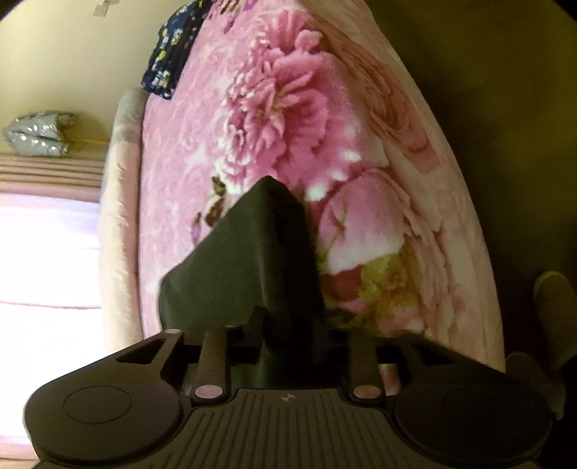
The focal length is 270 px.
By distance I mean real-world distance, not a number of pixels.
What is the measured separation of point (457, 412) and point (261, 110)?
0.277 m

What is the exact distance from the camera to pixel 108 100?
1330 mm

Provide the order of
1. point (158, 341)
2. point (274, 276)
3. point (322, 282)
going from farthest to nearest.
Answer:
point (322, 282), point (274, 276), point (158, 341)

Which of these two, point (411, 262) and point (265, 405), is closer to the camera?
point (265, 405)

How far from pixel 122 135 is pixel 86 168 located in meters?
1.095

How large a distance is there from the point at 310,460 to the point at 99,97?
206.2cm

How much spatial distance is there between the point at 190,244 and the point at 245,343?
1.027 feet

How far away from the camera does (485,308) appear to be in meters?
0.196

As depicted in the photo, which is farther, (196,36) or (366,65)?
(196,36)

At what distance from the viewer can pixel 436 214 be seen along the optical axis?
7.82 inches

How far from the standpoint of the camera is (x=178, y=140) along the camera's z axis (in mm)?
476

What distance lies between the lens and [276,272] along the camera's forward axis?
130 millimetres

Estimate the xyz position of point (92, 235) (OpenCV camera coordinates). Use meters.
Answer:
(-1.292, -0.096, 1.470)

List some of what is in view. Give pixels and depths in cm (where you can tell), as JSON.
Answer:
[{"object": "navy floral cloth", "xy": [173, 47], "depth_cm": 49.1}, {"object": "silver bag", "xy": [40, 134]}, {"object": "flowered blanket", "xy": [289, 108], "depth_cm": 21.0}, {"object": "bright curtain", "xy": [47, 253]}]

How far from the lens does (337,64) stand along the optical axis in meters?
0.185

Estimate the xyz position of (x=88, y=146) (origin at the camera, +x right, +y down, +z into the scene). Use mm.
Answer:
(-1478, -780, 1511)

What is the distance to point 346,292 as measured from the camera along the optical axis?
156 mm

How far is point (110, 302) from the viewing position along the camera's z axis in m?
0.660
